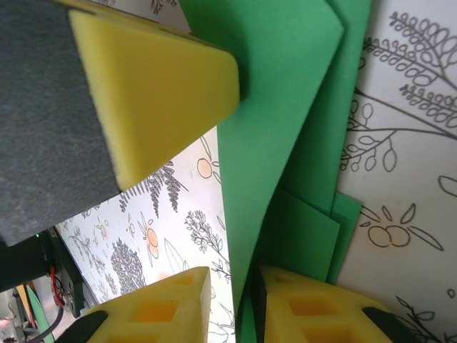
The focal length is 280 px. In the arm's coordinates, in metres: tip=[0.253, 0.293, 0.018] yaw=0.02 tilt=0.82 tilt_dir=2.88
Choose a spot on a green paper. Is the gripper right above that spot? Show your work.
Green paper: pixel (283, 43)
Where the gripper would land: (234, 277)
Error right in the image ~ 0.016 m
Error up in the image ~ 0.071 m
Image right, in the arm's axes = (cos(yaw), sin(yaw)) = (cos(0.02), sin(0.02)) = (1.000, 0.020)
Image up, in the arm's axes = (-sin(yaw), cos(yaw)) = (-0.020, 1.000)
Move = error right * image right + error up * image up = 0.016 * (1.000, 0.020) + 0.071 * (-0.020, 1.000) = (0.015, 0.071) m
New position = tip + move = (0.253, 0.293) + (0.015, 0.071) = (0.268, 0.364) m
Length of the move = sqrt(0.015**2 + 0.071**2) = 0.073 m
Lined up (within 0.02 m)? 0.073 >= 0.02, so no
